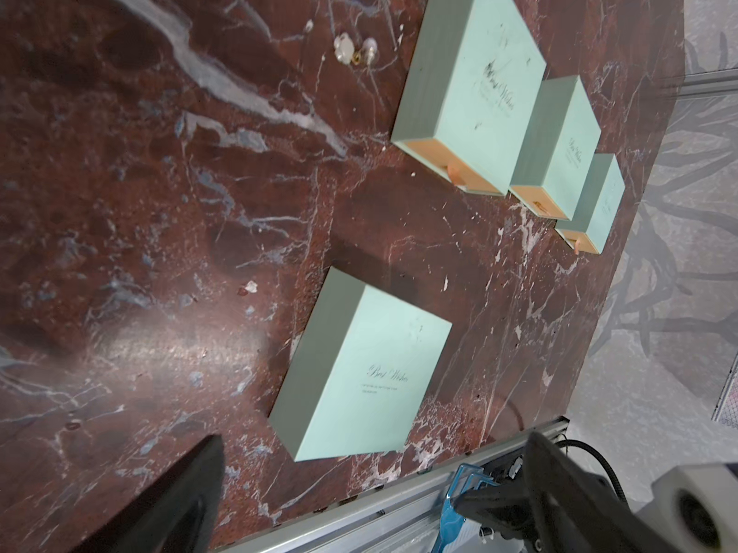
Q: Estimate the camera's range to pixel x=342, y=323.
A: 99 mm
B: 161 mm
C: 61 mm
D: 38 mm
A: B
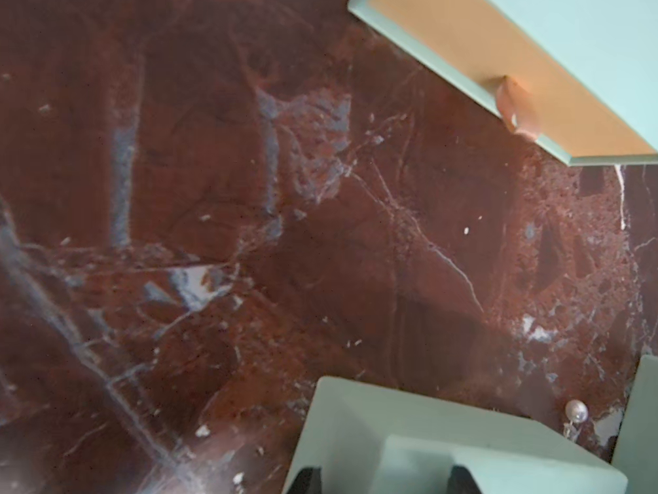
Q: Estimate the camera's range to pixel x=317, y=449.
A: 107 mm
B: 204 mm
A: A
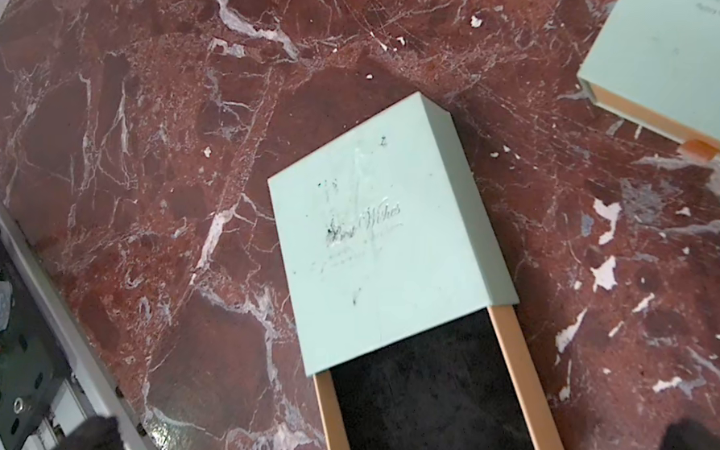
Q: Estimate the camera's range to pixel x=156, y=87.
A: 205 mm
B: 391 mm
A: B
